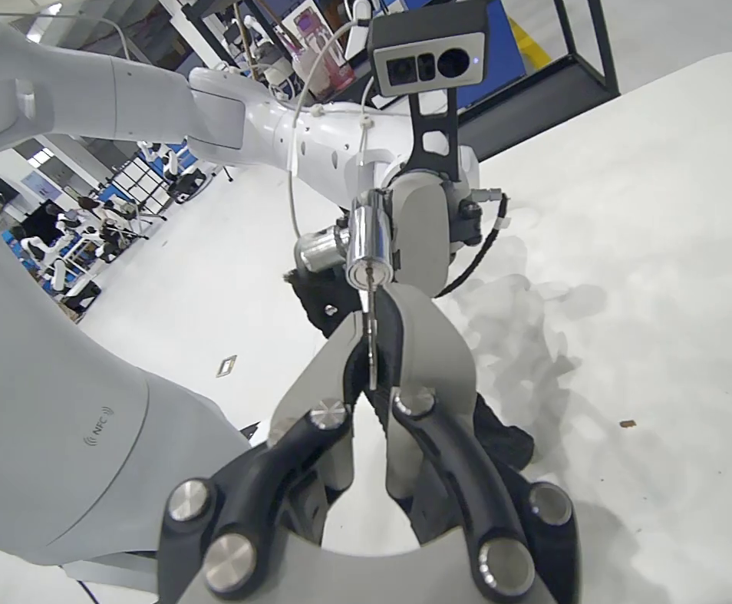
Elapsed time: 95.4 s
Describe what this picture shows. A robot gripper and a second robot arm with a camera mounted on it meet over a white table, holding a thin metal piece and a shiny cylinder, with more robot arms in the background.
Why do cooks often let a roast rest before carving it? Resting helps the meat hold on to its juices when it is cut.
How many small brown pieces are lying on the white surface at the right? Just one.
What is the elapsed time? 95.4 s
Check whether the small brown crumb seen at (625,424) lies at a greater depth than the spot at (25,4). No
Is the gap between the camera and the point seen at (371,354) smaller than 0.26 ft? No
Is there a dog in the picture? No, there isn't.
